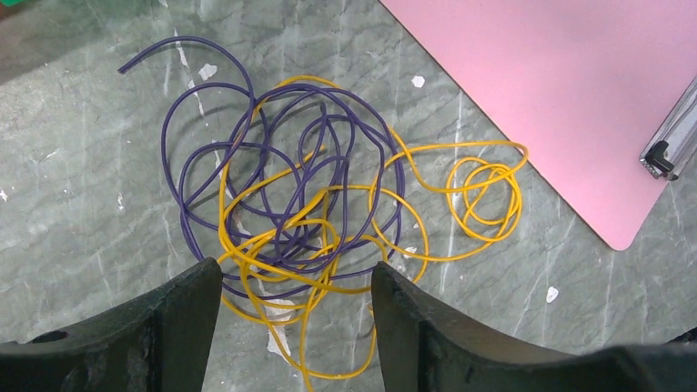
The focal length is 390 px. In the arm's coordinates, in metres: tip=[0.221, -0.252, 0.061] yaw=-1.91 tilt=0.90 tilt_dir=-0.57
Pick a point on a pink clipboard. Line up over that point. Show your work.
Pink clipboard: pixel (576, 68)
Where the gripper would land: (274, 254)
Offset right in the image ≈ 0.189 m
Offset up in the image ≈ 0.112 m
Image right, in the arm's axes = (cos(yaw), sin(yaw)) = (cos(-1.91), sin(-1.91)) = (-0.333, -0.943)
Image up, in the arm's axes = (-sin(yaw), cos(yaw)) = (0.943, -0.333)
Move = offset right × image right + offset up × image up = 0.189 × (-0.333, -0.943) + 0.112 × (0.943, -0.333) = (0.043, -0.216) m
Target = tip + move = (0.221, -0.252) + (0.043, -0.216) = (0.264, -0.468) m
Distance to move = √(0.043² + (-0.216)²) = 0.220 m
Lined up before the move (within 0.02 m)? 0.220 ≥ 0.02, so no
